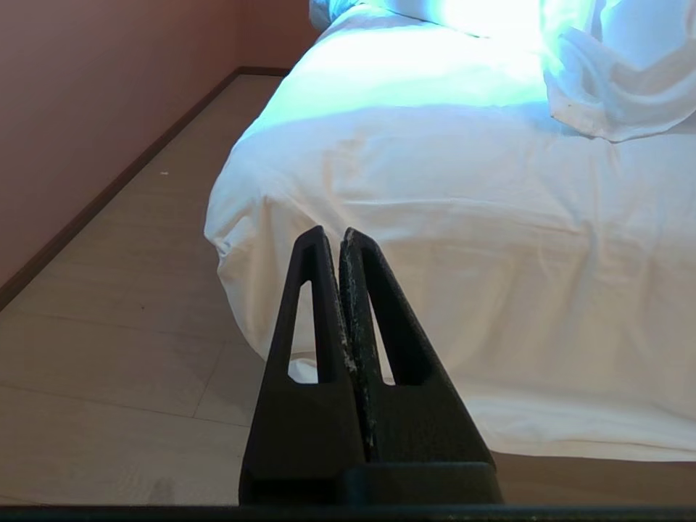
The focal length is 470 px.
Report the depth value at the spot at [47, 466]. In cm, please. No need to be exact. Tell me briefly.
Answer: From where the picture was taken, the spot at [47, 466] is about 75 cm away.
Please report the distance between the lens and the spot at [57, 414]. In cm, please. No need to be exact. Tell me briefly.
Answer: The spot at [57, 414] is at a depth of 83 cm.
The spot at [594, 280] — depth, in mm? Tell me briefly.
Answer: Measured from the camera, the spot at [594, 280] is 438 mm away.
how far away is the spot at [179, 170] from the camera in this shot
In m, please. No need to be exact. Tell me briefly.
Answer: The spot at [179, 170] has a depth from the camera of 1.63 m.
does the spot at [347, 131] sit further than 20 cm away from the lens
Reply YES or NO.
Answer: YES
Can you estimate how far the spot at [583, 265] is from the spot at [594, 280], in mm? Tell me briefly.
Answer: The Euclidean distance from the spot at [594, 280] to the spot at [583, 265] measures 19 mm.
